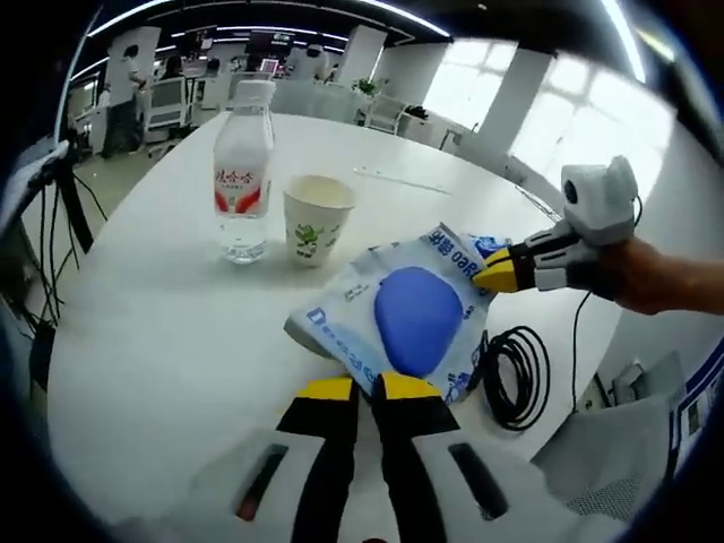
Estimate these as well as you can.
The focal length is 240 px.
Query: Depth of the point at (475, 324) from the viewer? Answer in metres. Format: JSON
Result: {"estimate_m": 0.205}
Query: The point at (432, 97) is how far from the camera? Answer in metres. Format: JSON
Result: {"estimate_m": 3.421}
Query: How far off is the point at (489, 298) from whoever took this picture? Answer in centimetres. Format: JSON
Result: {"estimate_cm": 23.0}
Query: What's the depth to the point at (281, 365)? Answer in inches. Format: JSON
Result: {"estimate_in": 6.7}
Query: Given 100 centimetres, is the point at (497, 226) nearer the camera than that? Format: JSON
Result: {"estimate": true}
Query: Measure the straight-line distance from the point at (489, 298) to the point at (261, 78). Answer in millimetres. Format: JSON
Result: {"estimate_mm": 2602}
